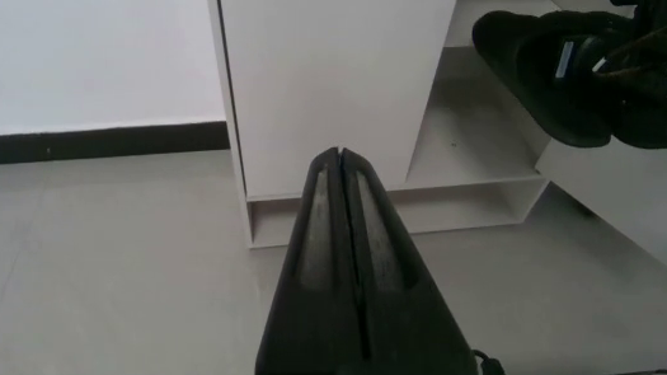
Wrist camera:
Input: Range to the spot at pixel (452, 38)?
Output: About 52 centimetres.
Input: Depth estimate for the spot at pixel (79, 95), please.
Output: About 68 centimetres.
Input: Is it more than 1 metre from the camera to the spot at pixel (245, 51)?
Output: Nope.
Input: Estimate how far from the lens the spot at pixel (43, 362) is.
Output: About 54 centimetres.
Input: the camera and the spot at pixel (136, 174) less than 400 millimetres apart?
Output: Nope.
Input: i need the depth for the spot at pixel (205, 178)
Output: About 75 centimetres.
